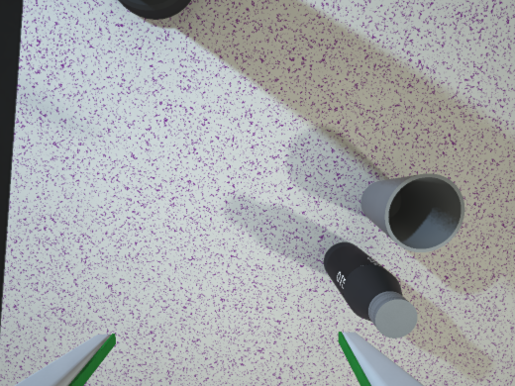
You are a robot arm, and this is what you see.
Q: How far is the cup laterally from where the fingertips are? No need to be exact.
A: Right 175 mm
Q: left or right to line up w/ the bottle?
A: Right
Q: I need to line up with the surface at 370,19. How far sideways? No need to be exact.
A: Right 129 mm
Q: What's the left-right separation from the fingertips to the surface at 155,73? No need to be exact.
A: Left 84 mm
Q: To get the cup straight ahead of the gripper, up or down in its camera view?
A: Up
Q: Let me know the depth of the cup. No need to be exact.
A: ~292 mm
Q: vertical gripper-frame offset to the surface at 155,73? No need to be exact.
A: Up 170 mm
